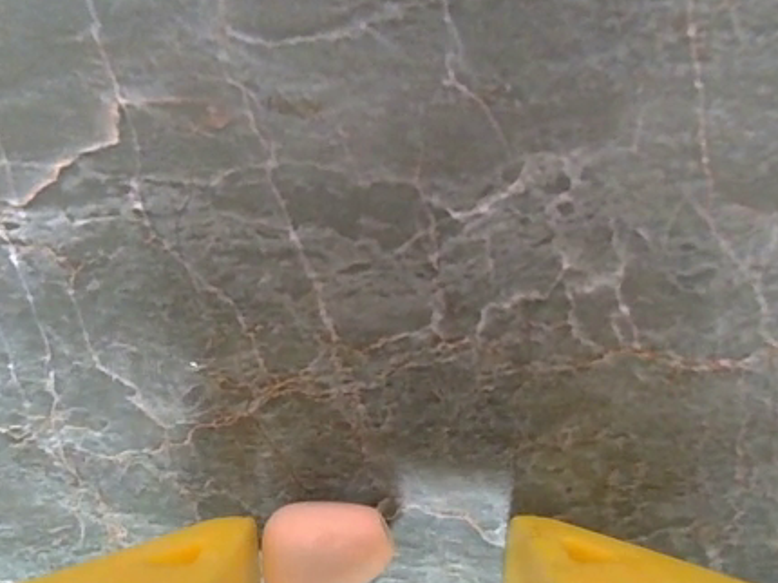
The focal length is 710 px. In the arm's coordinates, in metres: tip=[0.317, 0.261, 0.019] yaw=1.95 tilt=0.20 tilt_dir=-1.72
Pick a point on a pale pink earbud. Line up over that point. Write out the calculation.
Pale pink earbud: pixel (322, 549)
Where the gripper would land: (382, 548)
Offset right in the picture ≈ -0.006 m
Offset up in the picture ≈ 0.004 m
Picture right, in the arm's axes = (cos(yaw), sin(yaw)) = (cos(1.95), sin(1.95)) = (-0.370, 0.929)
Picture up, in the arm's axes = (-sin(yaw), cos(yaw)) = (-0.929, -0.370)
Move = offset right × picture right + offset up × picture up = -0.006 × (-0.370, 0.929) + 0.004 × (-0.929, -0.370) = (-0.001, -0.007) m
Goal = tip + move = (0.317, 0.261) + (-0.001, -0.007) = (0.316, 0.254) m
Distance to move = √((-0.001)² + (-0.007)²) = 0.007 m
Already lined up (within 0.02 m)? 0.007 < 0.02, so yes
